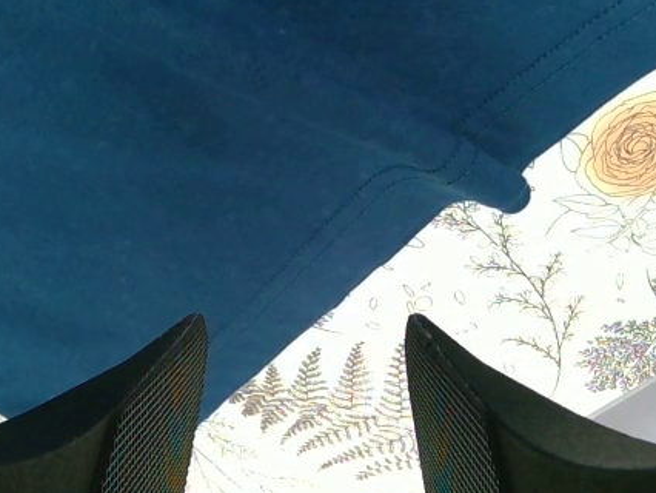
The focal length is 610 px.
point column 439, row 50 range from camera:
6.8 in.
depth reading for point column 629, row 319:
9.9 in.
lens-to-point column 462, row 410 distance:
3.6 in.
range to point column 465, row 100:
7.2 in.
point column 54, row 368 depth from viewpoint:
9.3 in.
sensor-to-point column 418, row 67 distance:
6.9 in.
